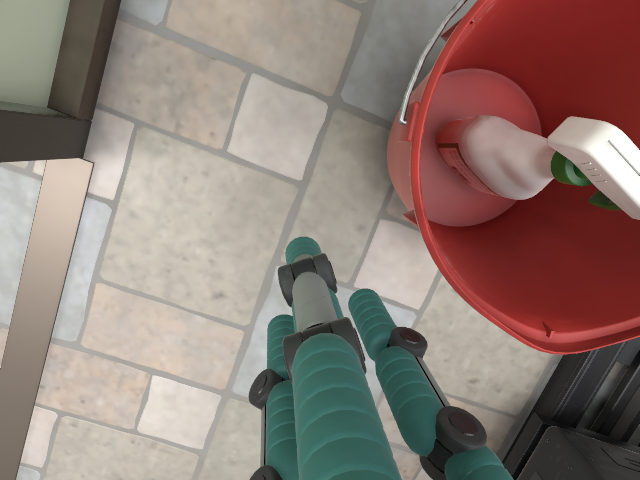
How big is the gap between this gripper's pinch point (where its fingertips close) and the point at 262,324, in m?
0.411

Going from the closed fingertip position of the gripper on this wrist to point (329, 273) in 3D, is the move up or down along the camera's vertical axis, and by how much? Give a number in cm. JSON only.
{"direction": "up", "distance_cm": 2.0}

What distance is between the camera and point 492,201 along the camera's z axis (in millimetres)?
530

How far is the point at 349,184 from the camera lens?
52.1 centimetres

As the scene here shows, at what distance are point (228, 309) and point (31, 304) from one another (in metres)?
0.272

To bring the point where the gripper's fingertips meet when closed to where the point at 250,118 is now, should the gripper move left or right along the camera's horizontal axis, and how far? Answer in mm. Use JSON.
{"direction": "left", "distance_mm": 89}

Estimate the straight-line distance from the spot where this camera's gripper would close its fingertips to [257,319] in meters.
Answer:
0.409

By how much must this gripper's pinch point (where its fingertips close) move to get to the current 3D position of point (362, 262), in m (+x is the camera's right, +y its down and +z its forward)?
(0.060, 0.001, 0.375)

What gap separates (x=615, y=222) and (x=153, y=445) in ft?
2.247

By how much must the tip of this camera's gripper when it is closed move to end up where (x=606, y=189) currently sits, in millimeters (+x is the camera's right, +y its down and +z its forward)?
(202, -67, 102)

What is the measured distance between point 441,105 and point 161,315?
1.566ft

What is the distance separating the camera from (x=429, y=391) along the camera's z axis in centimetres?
12.7

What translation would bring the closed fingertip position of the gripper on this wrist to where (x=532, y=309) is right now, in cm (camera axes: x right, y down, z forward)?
(17.8, 2.8, 15.3)

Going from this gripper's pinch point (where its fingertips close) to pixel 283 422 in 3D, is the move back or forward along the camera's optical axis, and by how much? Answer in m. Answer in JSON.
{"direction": "back", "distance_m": 0.044}

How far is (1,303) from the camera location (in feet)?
1.786

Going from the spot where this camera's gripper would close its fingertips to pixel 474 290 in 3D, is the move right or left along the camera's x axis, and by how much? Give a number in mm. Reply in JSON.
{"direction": "right", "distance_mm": 120}

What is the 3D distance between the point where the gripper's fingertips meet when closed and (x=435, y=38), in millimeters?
200

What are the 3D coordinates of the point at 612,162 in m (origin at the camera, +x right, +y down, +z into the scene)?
(0.191, -0.051, 0.254)

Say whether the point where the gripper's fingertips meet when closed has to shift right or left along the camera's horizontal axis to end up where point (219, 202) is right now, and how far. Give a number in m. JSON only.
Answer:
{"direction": "left", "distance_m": 0.135}

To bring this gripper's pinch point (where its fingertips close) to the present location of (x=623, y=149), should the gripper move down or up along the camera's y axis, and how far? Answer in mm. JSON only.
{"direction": "up", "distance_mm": 89}
